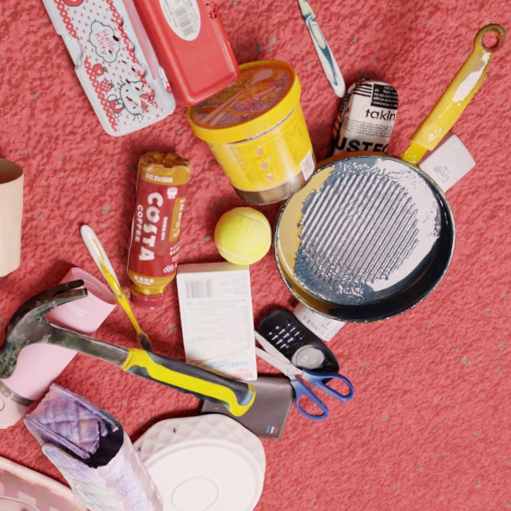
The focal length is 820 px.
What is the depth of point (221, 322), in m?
0.965
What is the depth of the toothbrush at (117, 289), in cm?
94.6
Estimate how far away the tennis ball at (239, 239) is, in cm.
92.8
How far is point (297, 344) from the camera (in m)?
1.022
